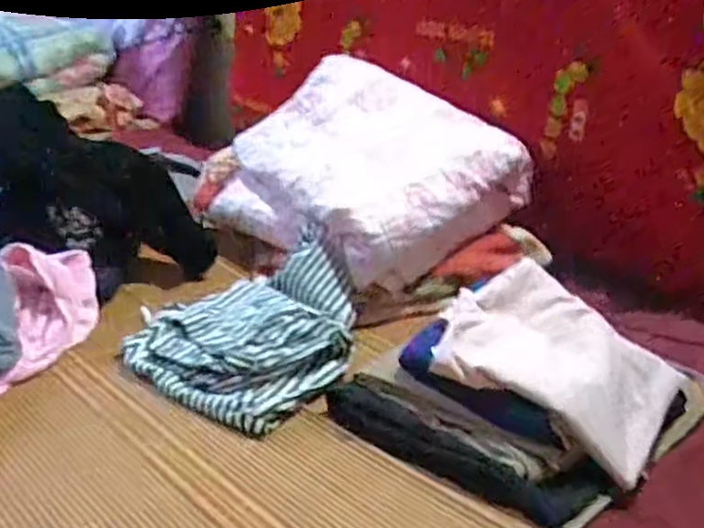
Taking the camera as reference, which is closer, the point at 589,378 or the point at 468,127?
the point at 589,378

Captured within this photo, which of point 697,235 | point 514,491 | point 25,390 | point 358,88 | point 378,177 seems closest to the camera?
point 514,491

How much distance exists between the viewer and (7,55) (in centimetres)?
155.8

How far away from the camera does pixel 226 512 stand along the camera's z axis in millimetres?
659

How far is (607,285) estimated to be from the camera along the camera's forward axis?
1149 millimetres

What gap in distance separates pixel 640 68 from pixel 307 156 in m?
0.50

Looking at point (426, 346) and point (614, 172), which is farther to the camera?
point (614, 172)

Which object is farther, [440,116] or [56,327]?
[440,116]

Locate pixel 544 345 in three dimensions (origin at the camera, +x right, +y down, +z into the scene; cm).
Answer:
(20.4, 8.7, 77.3)

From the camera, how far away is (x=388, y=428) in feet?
2.46

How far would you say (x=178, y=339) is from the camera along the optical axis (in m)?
0.88

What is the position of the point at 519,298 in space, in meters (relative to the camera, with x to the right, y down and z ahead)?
(0.193, 0.040, 0.842)

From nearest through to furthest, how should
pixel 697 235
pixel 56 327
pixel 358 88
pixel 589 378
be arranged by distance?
pixel 589 378
pixel 56 327
pixel 697 235
pixel 358 88

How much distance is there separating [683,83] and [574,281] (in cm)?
33.3

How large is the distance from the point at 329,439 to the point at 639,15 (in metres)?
0.72

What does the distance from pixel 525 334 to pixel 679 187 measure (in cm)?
39.0

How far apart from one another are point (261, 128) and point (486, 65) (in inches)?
15.34

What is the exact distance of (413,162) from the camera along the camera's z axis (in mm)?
1118

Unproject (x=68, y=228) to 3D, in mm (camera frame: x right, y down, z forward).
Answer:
(-429, -53, 1071)

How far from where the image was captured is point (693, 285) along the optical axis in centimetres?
99.8

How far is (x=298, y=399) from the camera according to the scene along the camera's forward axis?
804 mm

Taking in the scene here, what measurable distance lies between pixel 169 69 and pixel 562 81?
3.260 feet

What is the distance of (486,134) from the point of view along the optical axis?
114.2 centimetres
